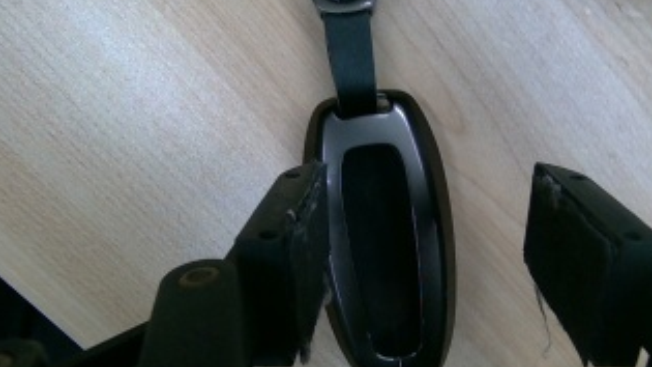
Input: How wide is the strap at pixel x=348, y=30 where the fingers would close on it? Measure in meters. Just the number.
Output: 0.011
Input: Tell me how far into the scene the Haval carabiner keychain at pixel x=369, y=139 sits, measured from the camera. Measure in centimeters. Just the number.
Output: 12.1
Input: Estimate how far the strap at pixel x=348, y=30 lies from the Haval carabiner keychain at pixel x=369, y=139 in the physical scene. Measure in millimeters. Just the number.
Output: 29
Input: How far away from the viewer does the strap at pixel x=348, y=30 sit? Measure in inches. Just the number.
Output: 4.6
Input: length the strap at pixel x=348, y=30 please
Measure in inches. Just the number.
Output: 1.0
